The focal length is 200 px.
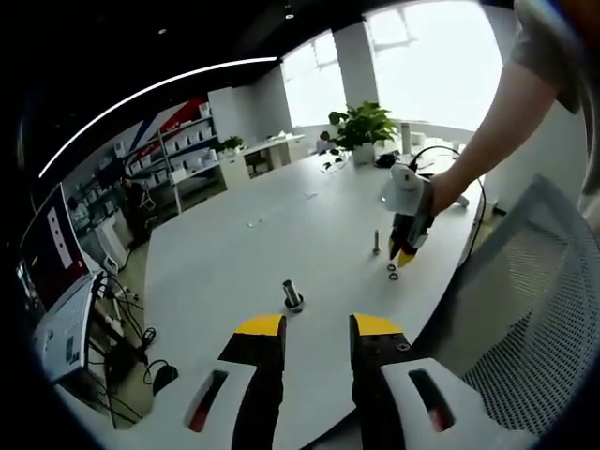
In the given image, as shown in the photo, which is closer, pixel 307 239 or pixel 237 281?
pixel 237 281

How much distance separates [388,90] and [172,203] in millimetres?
5227

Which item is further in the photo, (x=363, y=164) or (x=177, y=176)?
(x=177, y=176)

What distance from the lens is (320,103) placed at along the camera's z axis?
10.924 ft

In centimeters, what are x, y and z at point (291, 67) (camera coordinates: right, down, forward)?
(-51.3, -360.8, 333.8)

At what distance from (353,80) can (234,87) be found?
394.9 cm

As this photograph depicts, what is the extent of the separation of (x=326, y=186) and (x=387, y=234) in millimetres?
435

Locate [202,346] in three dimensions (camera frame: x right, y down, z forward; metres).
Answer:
(-0.217, 0.227, 0.290)

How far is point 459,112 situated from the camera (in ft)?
5.065

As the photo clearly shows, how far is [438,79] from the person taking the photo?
1502 millimetres

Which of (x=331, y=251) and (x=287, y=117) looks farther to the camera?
(x=287, y=117)

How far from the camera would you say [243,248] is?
0.552 m

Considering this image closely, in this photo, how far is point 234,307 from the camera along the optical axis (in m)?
0.369

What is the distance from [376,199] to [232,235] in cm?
50.6

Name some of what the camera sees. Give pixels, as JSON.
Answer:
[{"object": "short grey sleeve", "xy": [550, 45]}]

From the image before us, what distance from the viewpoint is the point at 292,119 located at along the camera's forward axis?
4134 millimetres

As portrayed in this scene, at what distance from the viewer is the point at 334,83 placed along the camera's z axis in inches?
112.28

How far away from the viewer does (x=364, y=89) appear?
2277 millimetres
